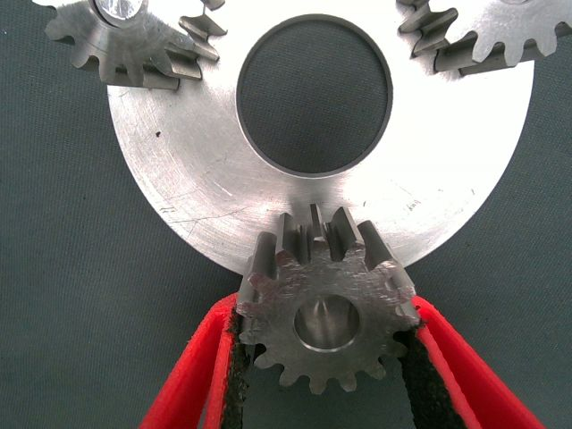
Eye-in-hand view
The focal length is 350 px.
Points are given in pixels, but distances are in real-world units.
Euclidean distance point (109,410) to point (63,281): 6.9 cm
depth of point (155,148): 12.0 cm
point (289,239) depth (from camera): 8.1 cm
lens-to-point (109,410) distance: 16.5 cm
point (315,124) observed depth: 12.0 cm
viewer distance to point (63,281): 14.6 cm
point (289,239) → point (256,18) length: 7.2 cm
